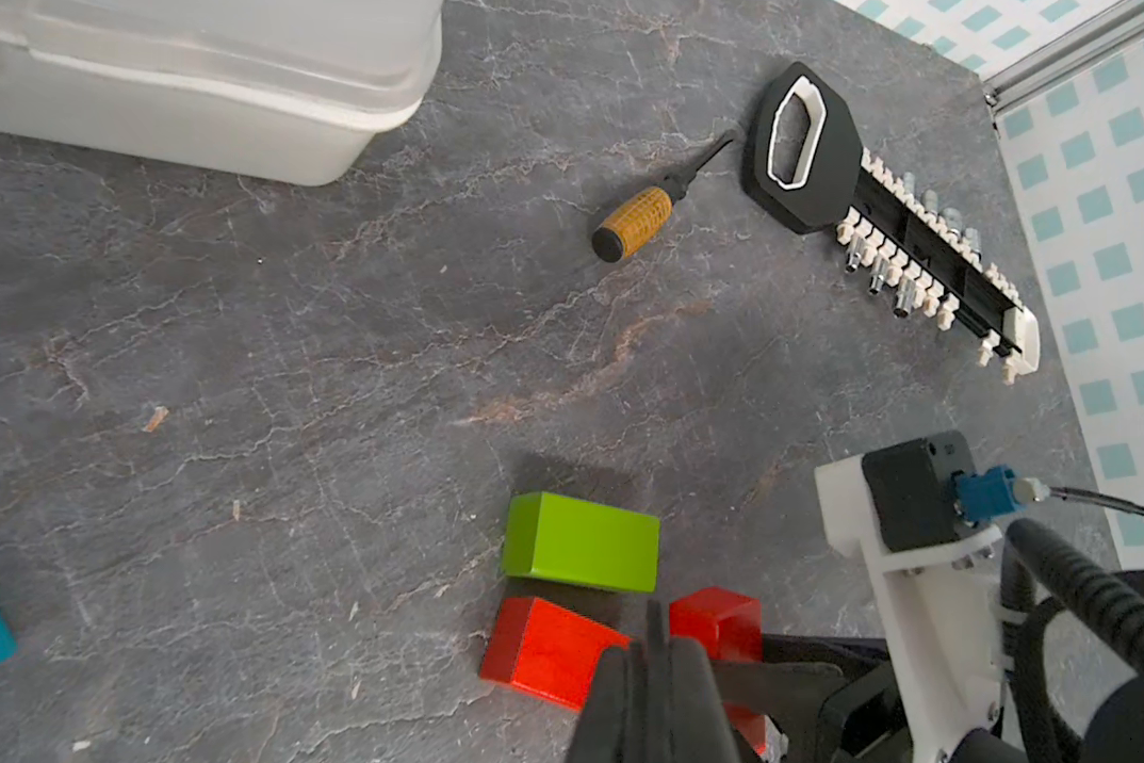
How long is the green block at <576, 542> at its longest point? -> The length of the green block at <576, 542> is about 0.065 m.
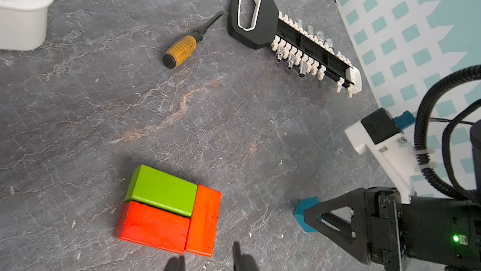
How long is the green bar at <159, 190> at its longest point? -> The length of the green bar at <159, 190> is about 0.063 m.
